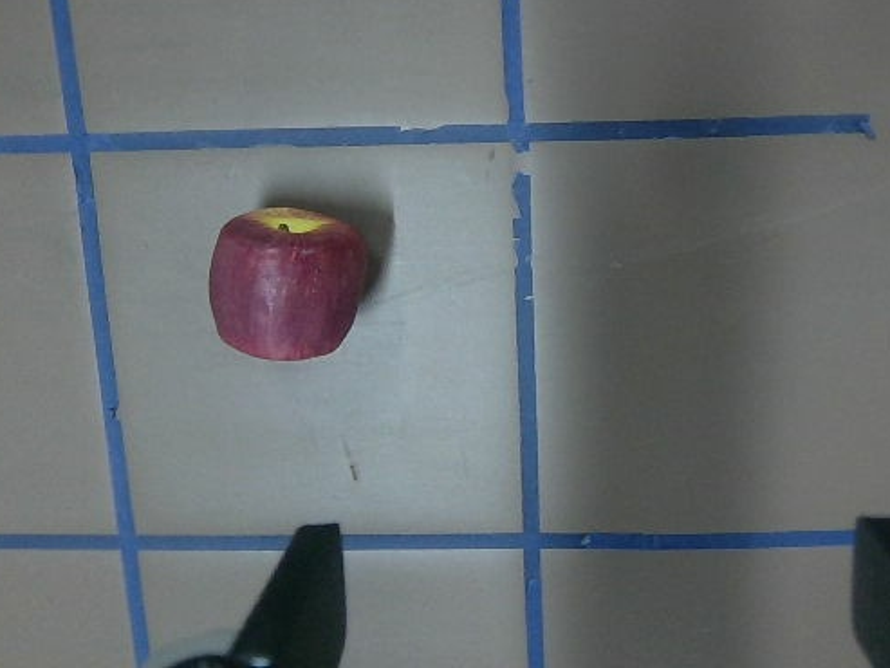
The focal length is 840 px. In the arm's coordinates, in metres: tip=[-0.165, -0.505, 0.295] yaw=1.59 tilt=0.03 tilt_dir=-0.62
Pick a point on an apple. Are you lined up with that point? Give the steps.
Apple: pixel (289, 266)
Spot straight below the gripper: (566, 264)
Error right in the image ≈ -0.131 m
Error up in the image ≈ 0.015 m
Image right, in the arm's axes = (cos(yaw), sin(yaw)) = (cos(1.59), sin(1.59)) = (-0.019, 1.000)
Image up, in the arm's axes = (-sin(yaw), cos(yaw)) = (-1.000, -0.019)
Move = error right · image right + error up · image up = -0.131 · (-0.019, 1.000) + 0.015 · (-1.000, -0.019) = (-0.013, -0.131) m
Goal = tip + move = (-0.165, -0.505) + (-0.013, -0.131) = (-0.178, -0.636) m
Length of the move = √((-0.013)² + (-0.131)²) = 0.132 m
Lined up (within 0.02 m)? 0.132 ≥ 0.02, so no
